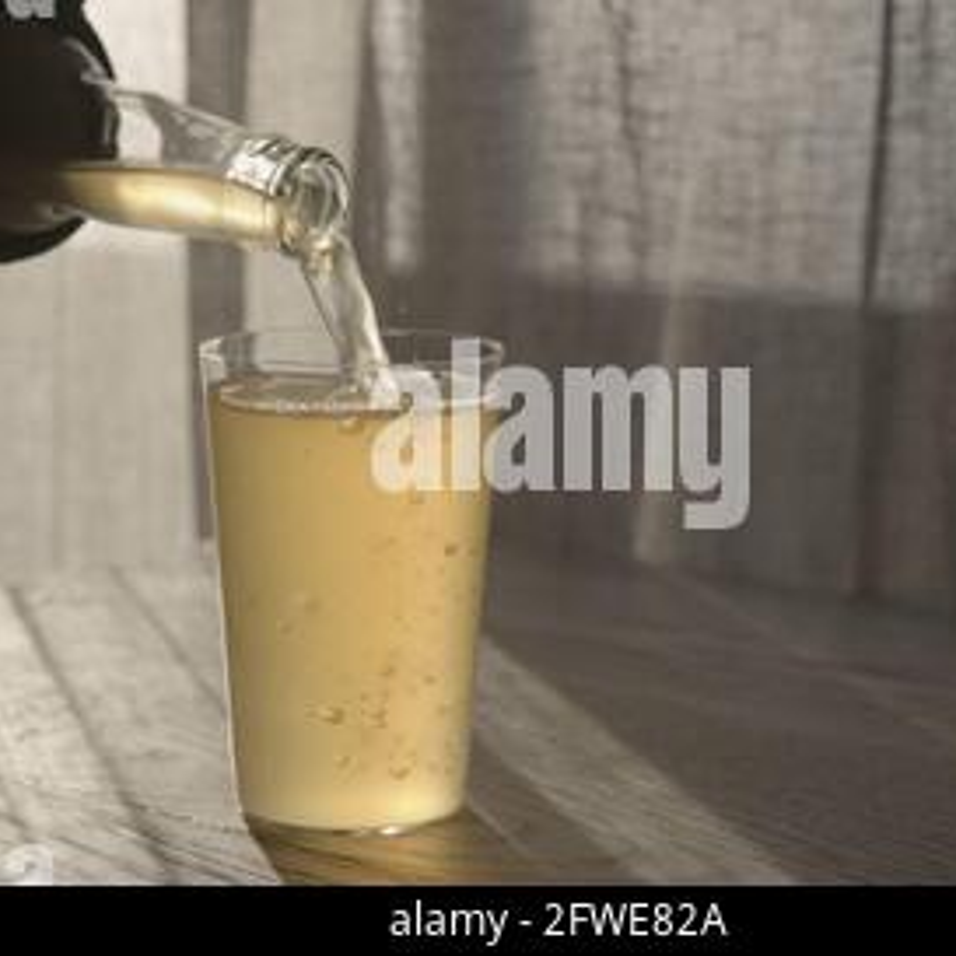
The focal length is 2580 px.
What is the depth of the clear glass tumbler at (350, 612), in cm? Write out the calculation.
Opposite edges: (388, 331), (388, 832)
Actual span ~ 18.3 cm
Span in the image = 832 - 331 = 501 px
Depth = focal length * actual span / span in the image = 2580 * 18.3 / 501 = 94.2 cm
